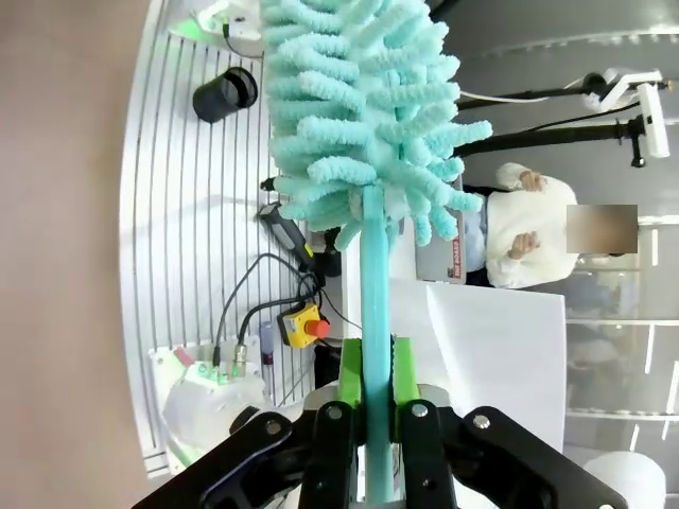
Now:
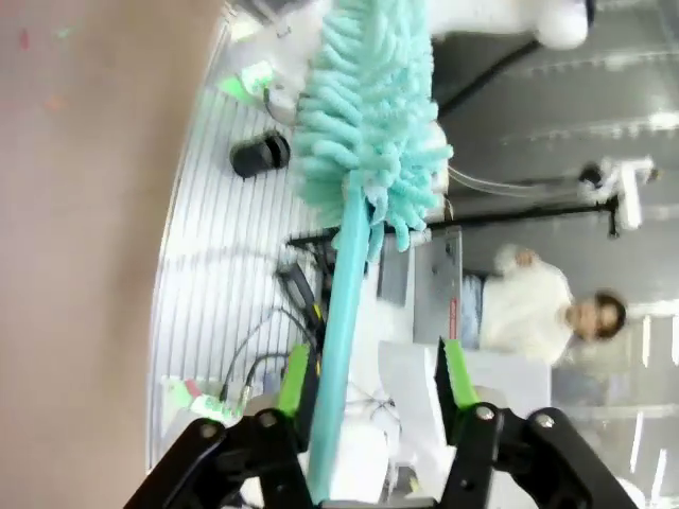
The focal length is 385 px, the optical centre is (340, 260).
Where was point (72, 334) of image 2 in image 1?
[40, 335]
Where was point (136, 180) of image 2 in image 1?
[79, 155]
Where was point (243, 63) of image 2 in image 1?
[196, 3]
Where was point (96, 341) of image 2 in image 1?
[65, 337]
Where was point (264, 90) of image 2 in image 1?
[223, 26]
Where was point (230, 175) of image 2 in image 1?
[196, 122]
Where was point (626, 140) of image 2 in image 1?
[628, 47]
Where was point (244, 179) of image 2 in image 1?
[212, 124]
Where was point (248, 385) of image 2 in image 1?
[242, 342]
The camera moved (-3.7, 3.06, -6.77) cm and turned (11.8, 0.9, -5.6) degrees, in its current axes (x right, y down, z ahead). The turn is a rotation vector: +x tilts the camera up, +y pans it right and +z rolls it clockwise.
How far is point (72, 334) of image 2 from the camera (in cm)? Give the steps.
In image 1: (40, 335)
Lens distortion: too large to triangulate
Depth ≈ 38.5 cm
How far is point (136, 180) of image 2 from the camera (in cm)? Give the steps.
In image 1: (79, 155)
Lens distortion: too large to triangulate
Depth ≈ 46.7 cm
